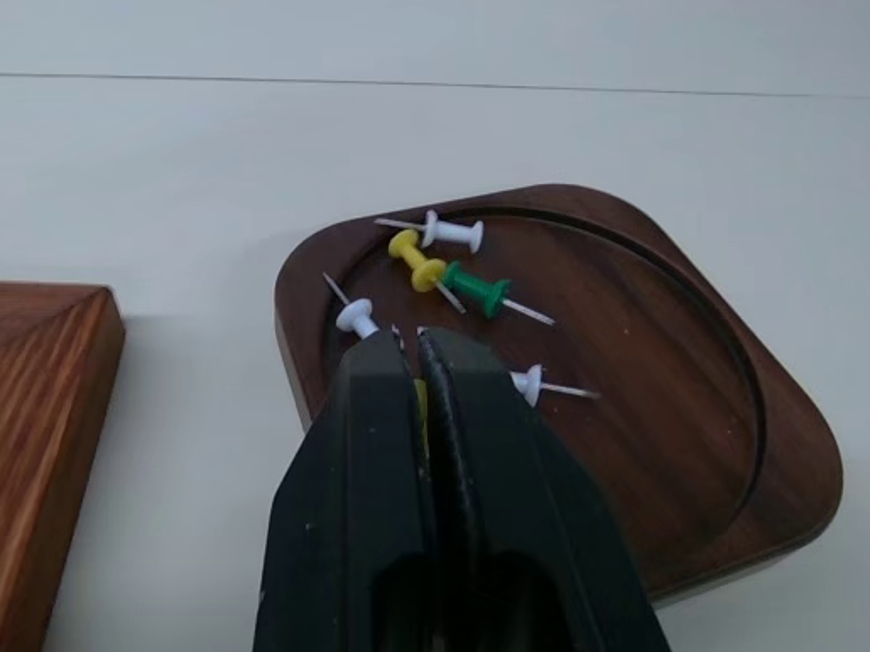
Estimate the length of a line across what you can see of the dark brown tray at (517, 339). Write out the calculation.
Real span ≈ 13.0 cm
Opposite edges: (306, 239), (840, 494)
Apparent span = √((840 - 306)² + (494 - 239)²) = 592 px
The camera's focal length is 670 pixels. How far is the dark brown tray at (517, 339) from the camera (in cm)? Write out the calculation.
Depth = focal length × real span / apparent span = 670 × 13.0 / 592 = 14.7 cm
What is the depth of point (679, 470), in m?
0.138
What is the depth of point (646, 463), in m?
0.139
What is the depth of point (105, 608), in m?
0.114
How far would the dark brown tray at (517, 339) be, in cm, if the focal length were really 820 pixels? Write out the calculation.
Depth = focal length × real span / apparent span = 820 × 13.0 / 592 = 18.0 cm
